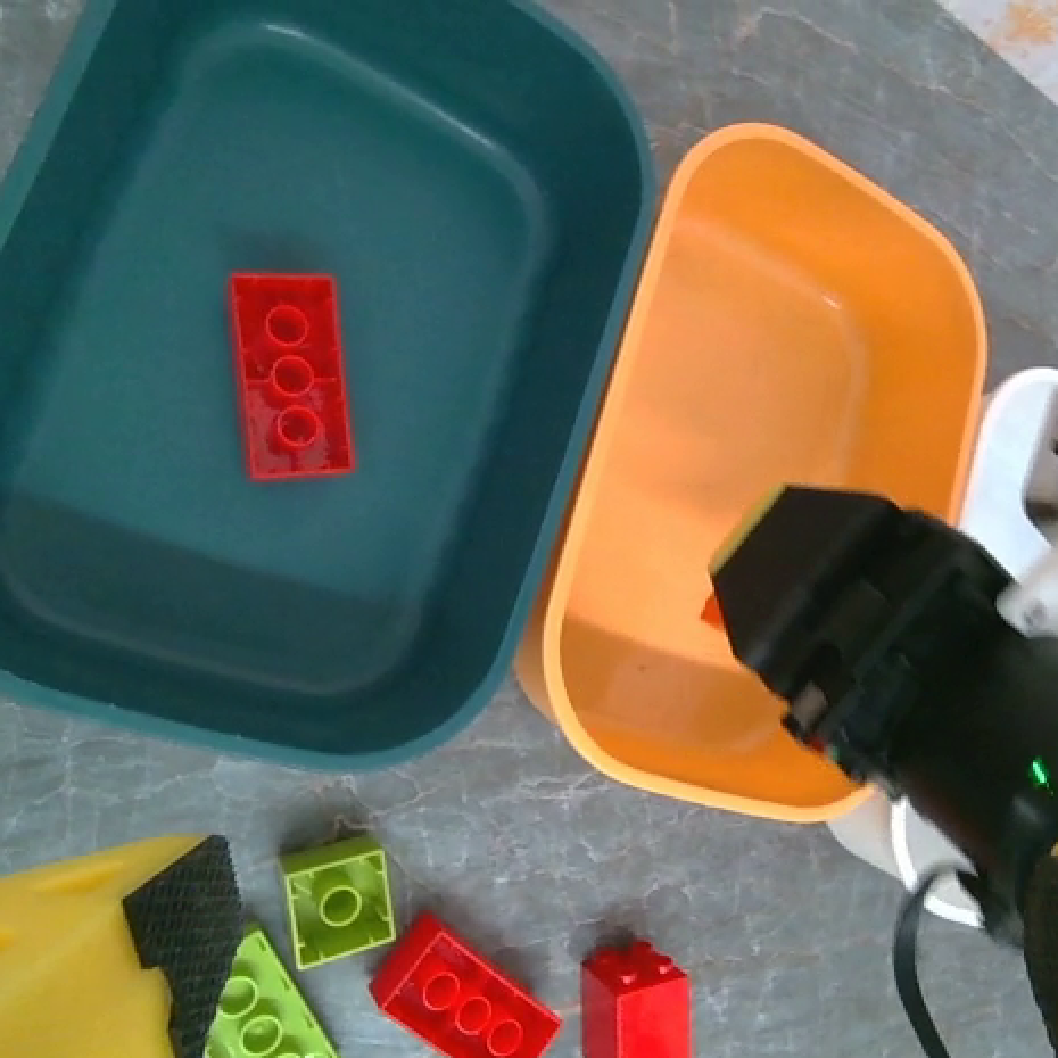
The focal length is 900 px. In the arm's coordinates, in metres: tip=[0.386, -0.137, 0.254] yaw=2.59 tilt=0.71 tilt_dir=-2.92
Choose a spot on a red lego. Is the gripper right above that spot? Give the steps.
Red lego: at (433, 988)
Spot straight below the gripper: (269, 672)
Offset right in the picture ≈ 0.050 m
Offset up in the picture ≈ -0.111 m
Picture right, in the arm's axes = (cos(yaw), sin(yaw)) = (cos(2.59), sin(2.59)) = (-0.852, 0.524)
Picture up, in the arm's axes = (-sin(yaw), cos(yaw)) = (-0.524, -0.852)
Move = offset right × picture right + offset up × picture up = 0.050 × (-0.852, 0.524) + (-0.111) × (-0.524, -0.852) = (0.016, 0.121) m
Goal = tip + move = (0.386, -0.137) + (0.016, 0.121) = (0.402, -0.016) m
Length of the move = √(0.016² + 0.121²) = 0.122 m
Lined up (within 0.02 m)? 0.122 ≥ 0.02, so no
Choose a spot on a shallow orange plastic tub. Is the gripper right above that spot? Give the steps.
Shallow orange plastic tub: at (806, 340)
Spot straight below the gripper: (269, 672)
Offset right in the picture ≈ 0.232 m
Offset up in the picture ≈ 0.136 m
Picture right, in the arm's axes = (cos(yaw), sin(yaw)) = (cos(2.59), sin(2.59)) = (-0.852, 0.524)
Picture up, in the arm's axes = (-sin(yaw), cos(yaw)) = (-0.524, -0.852)
Move = offset right × picture right + offset up × picture up = 0.232 × (-0.852, 0.524) + 0.136 × (-0.524, -0.852) = (-0.269, 0.006) m
Goal = tip + move = (0.386, -0.137) + (-0.269, 0.006) = (0.117, -0.131) m
Length of the move = √((-0.269)² + 0.006²) = 0.269 m
Lined up (within 0.02 m)? 0.269 ≥ 0.02, so no
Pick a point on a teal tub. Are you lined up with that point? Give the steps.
Teal tub: at (433, 153)
Spot straight below the gripper: (269, 672)
Offset right in the picture ≈ 0.058 m
Offset up in the picture ≈ 0.187 m
Picture right, in the arm's axes = (cos(yaw), sin(yaw)) = (cos(2.59), sin(2.59)) = (-0.852, 0.524)
Picture up, in the arm's axes = (-sin(yaw), cos(yaw)) = (-0.524, -0.852)
Move = offset right × picture right + offset up × picture up = 0.058 × (-0.852, 0.524) + 0.187 × (-0.524, -0.852) = (-0.147, -0.129) m
Goal = tip + move = (0.386, -0.137) + (-0.147, -0.129) = (0.239, -0.266) m
Length of the move = √((-0.147)² + (-0.129)²) = 0.196 m
Lined up (within 0.02 m)? 0.196 ≥ 0.02, so no
